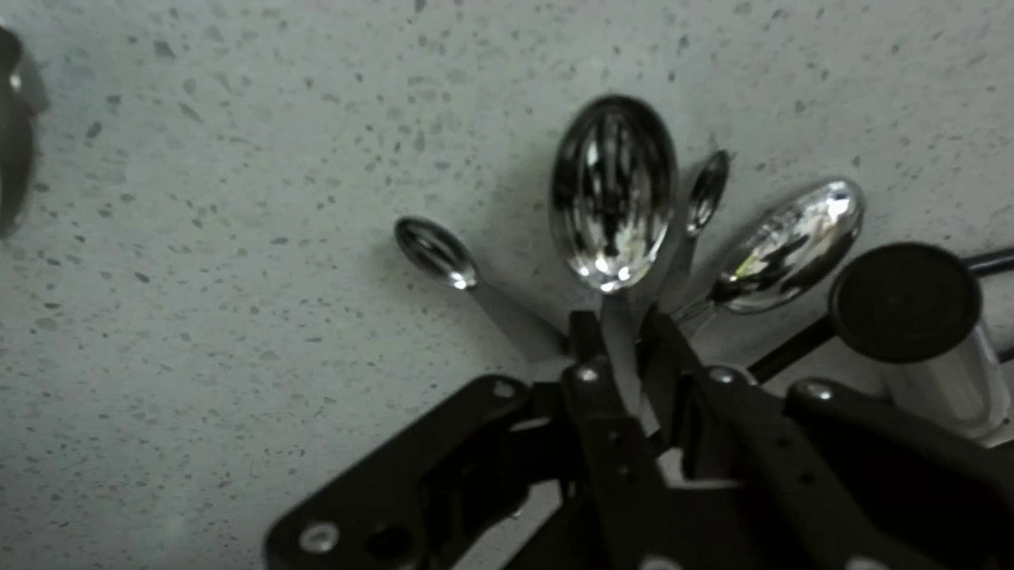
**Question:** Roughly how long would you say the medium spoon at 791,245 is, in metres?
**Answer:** 0.046 m

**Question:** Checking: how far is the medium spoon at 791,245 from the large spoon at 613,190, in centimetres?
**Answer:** 5.4 cm

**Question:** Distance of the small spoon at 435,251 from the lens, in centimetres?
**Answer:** 14.4 cm

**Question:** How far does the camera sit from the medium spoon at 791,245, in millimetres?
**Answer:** 153 mm

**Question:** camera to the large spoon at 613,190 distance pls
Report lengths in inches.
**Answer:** 5.3 in

